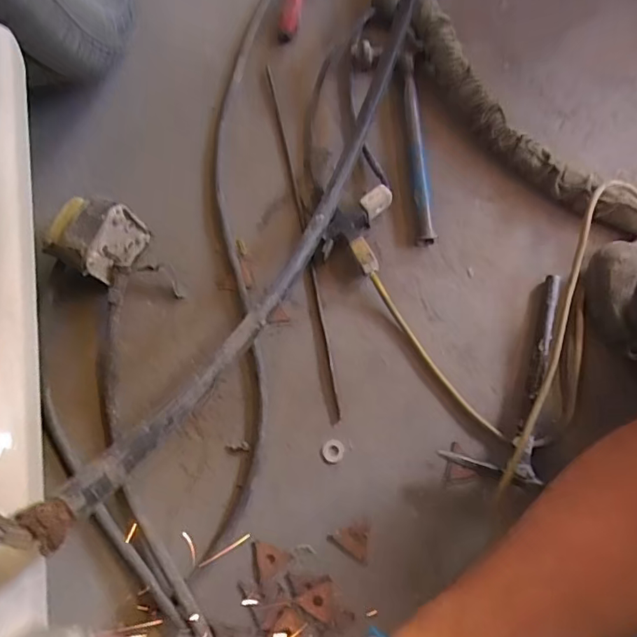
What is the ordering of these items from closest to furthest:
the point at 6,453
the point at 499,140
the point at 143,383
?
1. the point at 6,453
2. the point at 143,383
3. the point at 499,140

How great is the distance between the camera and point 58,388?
1.900 feet

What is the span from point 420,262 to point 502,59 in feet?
1.50

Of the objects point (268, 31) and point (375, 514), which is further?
point (268, 31)

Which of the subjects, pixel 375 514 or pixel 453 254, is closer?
pixel 375 514

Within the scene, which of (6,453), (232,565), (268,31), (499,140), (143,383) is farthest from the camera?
(268,31)

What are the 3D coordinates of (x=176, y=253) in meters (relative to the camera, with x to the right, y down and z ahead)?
(-0.173, -0.080, 0.625)

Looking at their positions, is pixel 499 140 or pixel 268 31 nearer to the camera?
pixel 499 140

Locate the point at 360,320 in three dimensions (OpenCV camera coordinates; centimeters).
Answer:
(4.9, 0.3, 60.2)

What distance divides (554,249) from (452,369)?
19.9 centimetres

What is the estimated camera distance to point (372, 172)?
2.155 ft

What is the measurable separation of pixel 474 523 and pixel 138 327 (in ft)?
1.39

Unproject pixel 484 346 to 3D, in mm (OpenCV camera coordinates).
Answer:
(190, 32, 589)

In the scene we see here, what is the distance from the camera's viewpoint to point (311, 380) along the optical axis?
0.58 metres

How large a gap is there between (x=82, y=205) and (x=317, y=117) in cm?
33.3

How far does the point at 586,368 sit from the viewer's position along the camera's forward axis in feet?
1.92

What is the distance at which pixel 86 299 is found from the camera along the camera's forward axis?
606 millimetres

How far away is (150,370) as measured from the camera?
59.0cm

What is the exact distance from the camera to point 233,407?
1.889 feet

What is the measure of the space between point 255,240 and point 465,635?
1.608 ft

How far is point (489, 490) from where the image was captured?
21.33 inches

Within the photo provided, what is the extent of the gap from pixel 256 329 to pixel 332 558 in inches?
9.88

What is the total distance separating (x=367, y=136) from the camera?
0.65m
